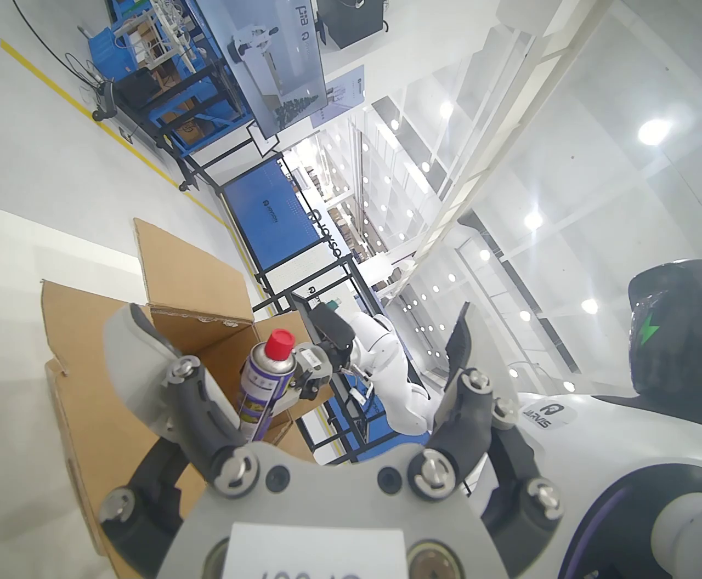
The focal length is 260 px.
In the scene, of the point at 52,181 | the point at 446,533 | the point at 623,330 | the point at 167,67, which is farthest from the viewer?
the point at 623,330

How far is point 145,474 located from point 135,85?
115.82 inches

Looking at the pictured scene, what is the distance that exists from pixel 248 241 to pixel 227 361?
3283mm

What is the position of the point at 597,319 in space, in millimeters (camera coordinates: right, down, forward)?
(4080, 400, 3863)

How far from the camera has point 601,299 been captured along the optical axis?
3764mm

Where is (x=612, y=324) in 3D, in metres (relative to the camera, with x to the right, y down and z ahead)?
(4.169, 0.460, 3.686)

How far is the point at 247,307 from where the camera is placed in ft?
1.883

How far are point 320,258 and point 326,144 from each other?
10.288 feet

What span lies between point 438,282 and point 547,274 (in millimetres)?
2252

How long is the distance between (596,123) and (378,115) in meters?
3.258

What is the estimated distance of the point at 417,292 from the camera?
641.4 cm

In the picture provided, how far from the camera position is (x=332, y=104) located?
3.447 metres

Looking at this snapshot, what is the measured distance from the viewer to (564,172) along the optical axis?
366.3 cm

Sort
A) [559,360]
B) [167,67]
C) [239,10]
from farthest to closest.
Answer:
[559,360] → [167,67] → [239,10]

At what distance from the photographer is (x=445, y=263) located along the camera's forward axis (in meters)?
6.194

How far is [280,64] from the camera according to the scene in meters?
2.215

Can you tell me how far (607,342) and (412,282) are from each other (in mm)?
3686

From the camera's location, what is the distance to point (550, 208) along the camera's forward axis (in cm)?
400.5

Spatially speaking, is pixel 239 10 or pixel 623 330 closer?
pixel 239 10

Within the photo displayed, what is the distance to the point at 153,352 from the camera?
78mm

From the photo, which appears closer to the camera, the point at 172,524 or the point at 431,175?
the point at 172,524

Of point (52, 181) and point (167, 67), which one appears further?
point (167, 67)

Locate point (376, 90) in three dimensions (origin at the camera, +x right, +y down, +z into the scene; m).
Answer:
(0.578, -2.892, 3.617)
